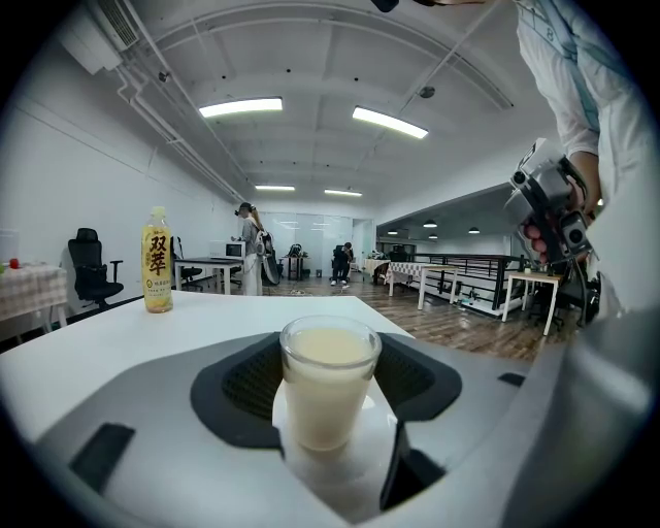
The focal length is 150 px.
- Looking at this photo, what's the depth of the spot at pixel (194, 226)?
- 3058 millimetres.
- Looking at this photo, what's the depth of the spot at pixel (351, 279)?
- 5253 millimetres.
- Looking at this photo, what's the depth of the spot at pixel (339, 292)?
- 3610 millimetres.
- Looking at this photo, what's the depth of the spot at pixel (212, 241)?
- 1885 millimetres.
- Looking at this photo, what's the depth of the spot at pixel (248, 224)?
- 2023 millimetres.
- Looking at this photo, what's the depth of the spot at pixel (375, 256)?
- 4736 millimetres.
